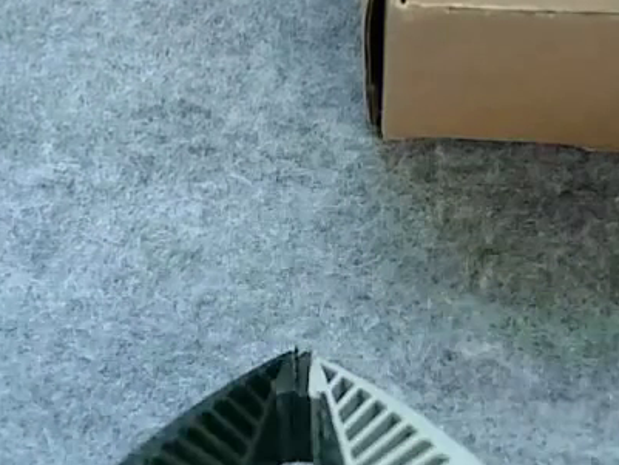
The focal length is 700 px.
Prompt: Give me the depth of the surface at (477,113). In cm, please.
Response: about 14.9 cm

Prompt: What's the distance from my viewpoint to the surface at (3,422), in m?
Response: about 0.156 m

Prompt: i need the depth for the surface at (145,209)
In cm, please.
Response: about 16.8 cm

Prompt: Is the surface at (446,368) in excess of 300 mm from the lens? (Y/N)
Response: N

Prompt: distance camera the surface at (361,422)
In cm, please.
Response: about 10.5 cm

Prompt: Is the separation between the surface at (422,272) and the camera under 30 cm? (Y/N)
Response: Y

